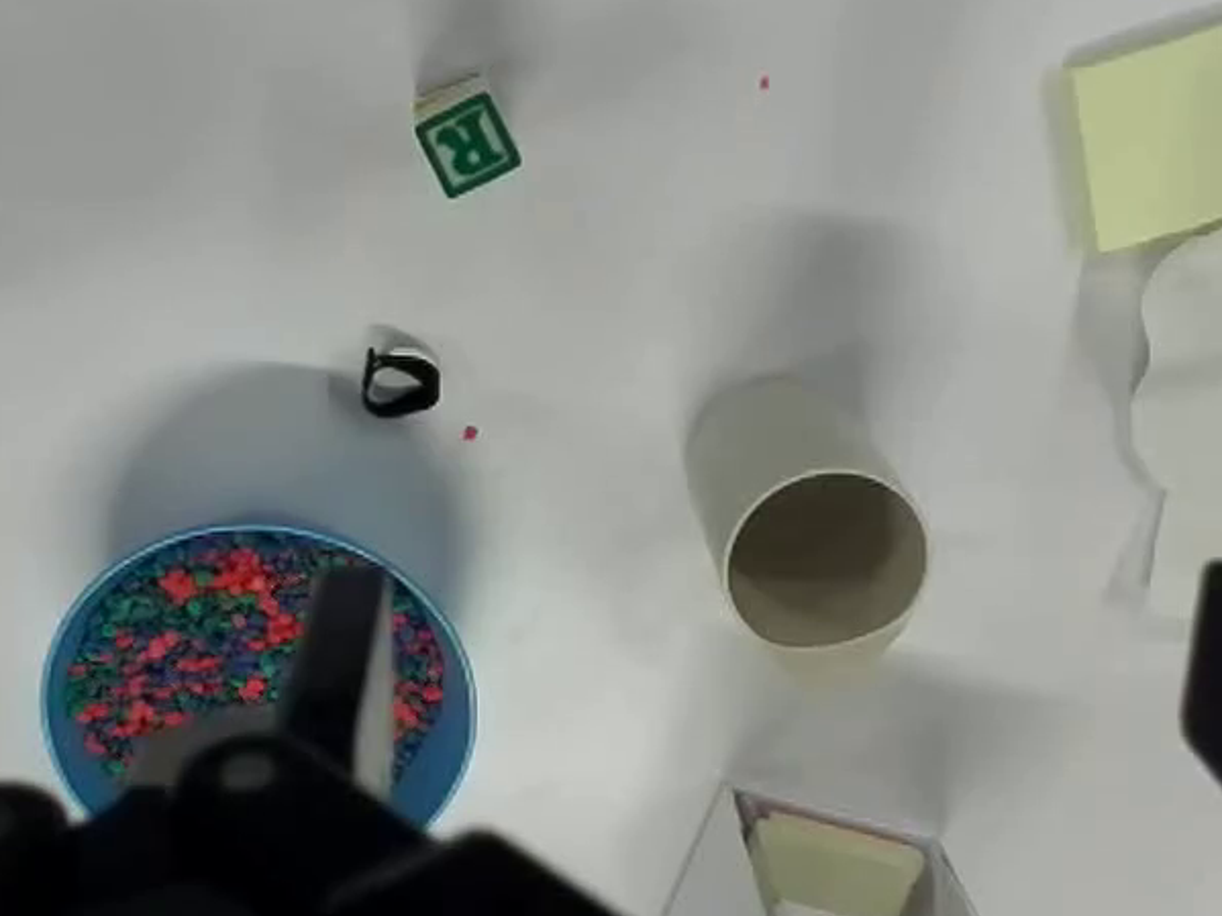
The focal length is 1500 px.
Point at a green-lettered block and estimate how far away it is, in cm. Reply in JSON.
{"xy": [468, 147], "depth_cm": 54.6}
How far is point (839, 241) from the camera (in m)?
0.616
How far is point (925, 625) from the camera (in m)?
0.691
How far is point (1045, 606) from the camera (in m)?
0.689
